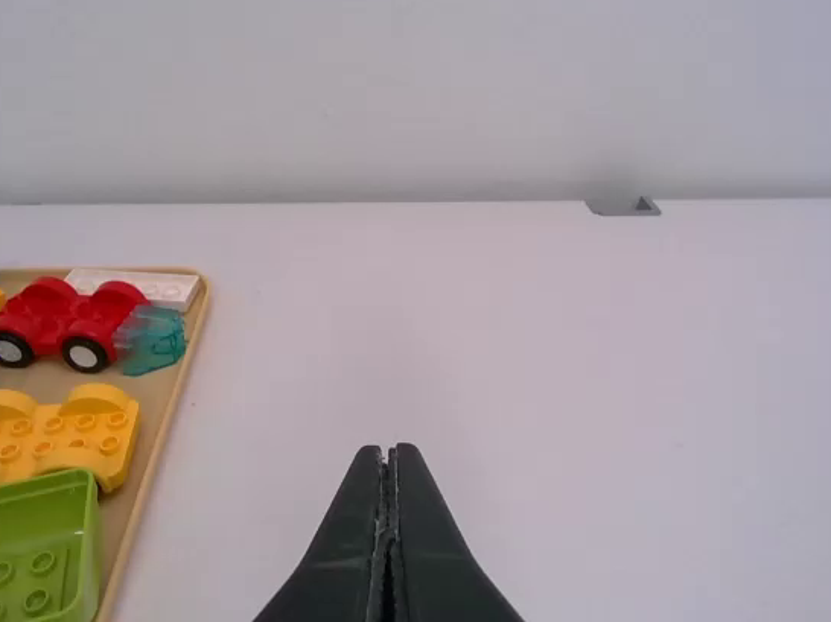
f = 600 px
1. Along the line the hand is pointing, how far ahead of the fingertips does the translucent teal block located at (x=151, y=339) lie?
233 millimetres
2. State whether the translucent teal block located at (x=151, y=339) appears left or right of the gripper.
left
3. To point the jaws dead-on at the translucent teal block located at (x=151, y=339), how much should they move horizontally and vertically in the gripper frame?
left: 140 millimetres, down: 128 millimetres
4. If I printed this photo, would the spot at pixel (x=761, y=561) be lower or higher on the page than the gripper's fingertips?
lower
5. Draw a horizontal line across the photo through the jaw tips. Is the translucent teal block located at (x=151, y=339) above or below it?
above
